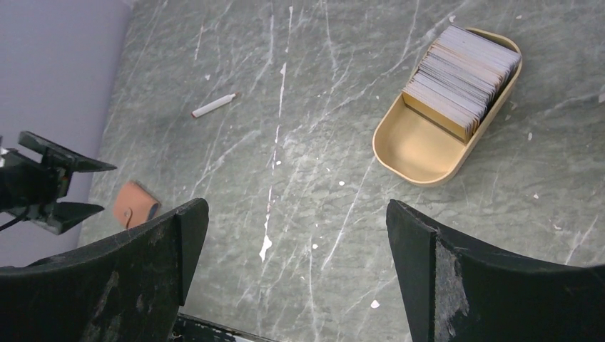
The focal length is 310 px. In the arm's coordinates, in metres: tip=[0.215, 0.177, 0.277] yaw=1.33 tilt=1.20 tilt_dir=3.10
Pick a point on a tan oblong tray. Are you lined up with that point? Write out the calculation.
Tan oblong tray: pixel (419, 151)
Going straight down, the gripper lands at: (404, 238)
Offset right in the picture ≈ 0.028 m
Offset up in the picture ≈ 0.107 m
Picture right, in the arm's axes = (cos(yaw), sin(yaw)) = (cos(1.33), sin(1.33)) = (0.238, 0.971)
Picture up, in the arm's axes = (-sin(yaw), cos(yaw)) = (-0.971, 0.238)
Move = offset right · picture right + offset up · picture up = 0.028 · (0.238, 0.971) + 0.107 · (-0.971, 0.238) = (-0.097, 0.053) m
New position = tip + move = (0.215, 0.177) + (-0.097, 0.053) = (0.118, 0.230) m
Length of the move = √((-0.097)² + 0.053²) = 0.111 m
Lined up (within 0.02 m)? 0.111 ≥ 0.02, so no
